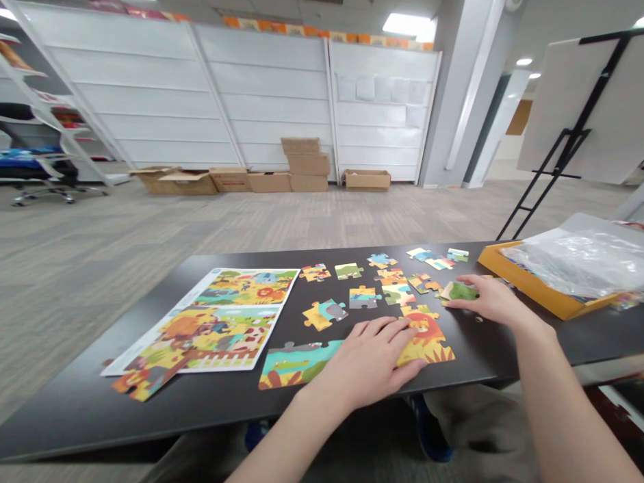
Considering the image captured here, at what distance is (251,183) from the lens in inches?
112.17

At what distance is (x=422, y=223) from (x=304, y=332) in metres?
1.781

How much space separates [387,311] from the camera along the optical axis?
35.3cm

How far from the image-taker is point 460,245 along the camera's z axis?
1470mm

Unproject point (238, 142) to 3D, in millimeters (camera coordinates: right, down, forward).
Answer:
(-875, -1466, 2762)

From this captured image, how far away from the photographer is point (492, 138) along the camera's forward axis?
2198 millimetres

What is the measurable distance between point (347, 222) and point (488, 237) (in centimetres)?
123.9

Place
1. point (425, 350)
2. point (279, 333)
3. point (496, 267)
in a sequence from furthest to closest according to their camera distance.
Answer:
point (496, 267) → point (279, 333) → point (425, 350)

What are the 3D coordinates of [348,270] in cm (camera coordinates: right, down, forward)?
(6.0, 8.6, 47.1)

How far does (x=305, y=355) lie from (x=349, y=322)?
0.085 metres

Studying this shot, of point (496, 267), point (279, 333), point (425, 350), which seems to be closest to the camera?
point (425, 350)

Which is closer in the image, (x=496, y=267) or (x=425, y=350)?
(x=425, y=350)

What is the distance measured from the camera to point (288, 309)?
15.50 inches

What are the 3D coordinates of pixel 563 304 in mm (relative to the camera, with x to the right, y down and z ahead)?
(400, 141, 258)

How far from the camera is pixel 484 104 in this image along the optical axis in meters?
1.962

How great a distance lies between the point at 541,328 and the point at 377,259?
13.41 inches

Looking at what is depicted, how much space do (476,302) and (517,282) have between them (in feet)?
0.556

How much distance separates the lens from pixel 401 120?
240.1 centimetres

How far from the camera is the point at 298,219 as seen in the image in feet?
6.957

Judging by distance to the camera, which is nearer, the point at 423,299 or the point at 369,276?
the point at 423,299

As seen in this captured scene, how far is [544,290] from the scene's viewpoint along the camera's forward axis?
0.295 metres

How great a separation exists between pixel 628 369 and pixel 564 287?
1.716ft
